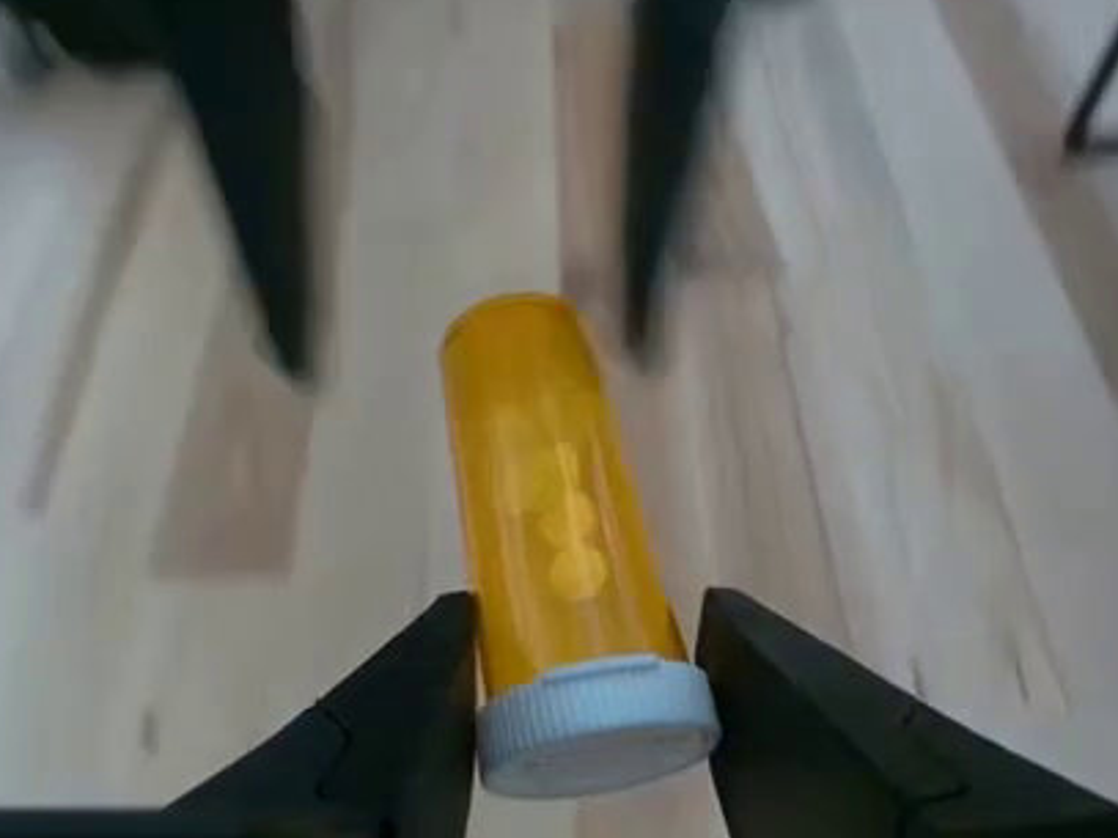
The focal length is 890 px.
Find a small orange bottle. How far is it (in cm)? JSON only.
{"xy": [594, 721], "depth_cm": 8.7}
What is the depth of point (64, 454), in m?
0.313
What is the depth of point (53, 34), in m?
0.419
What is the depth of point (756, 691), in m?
0.084
